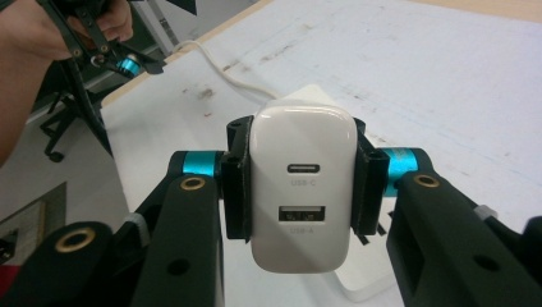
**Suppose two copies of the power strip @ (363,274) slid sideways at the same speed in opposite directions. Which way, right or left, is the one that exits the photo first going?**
Right

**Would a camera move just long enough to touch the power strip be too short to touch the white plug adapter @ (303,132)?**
No

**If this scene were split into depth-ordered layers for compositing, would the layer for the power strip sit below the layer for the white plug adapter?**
Yes

